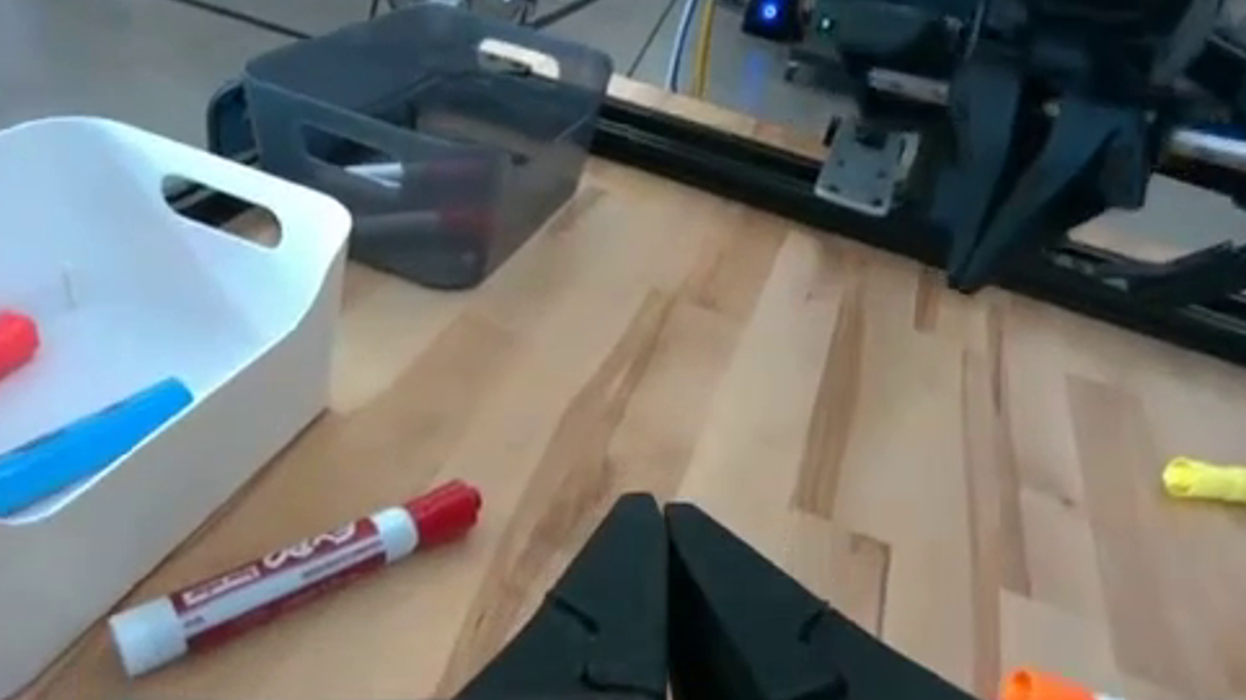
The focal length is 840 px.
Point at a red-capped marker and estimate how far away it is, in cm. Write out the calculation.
Position in the image: (290, 572)
Edge pixels: (117, 648), (478, 507)
Size in the image = sqrt((478 - 117)**2 + (648 - 507)**2) = 388 px
True size ~ 11.6 cm
Distance from the camera = focal length * true size / size in the image = 840 * 11.6 / 388 = 25.1 cm
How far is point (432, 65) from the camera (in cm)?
54.7
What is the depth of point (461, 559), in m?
0.293
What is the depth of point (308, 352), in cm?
30.4
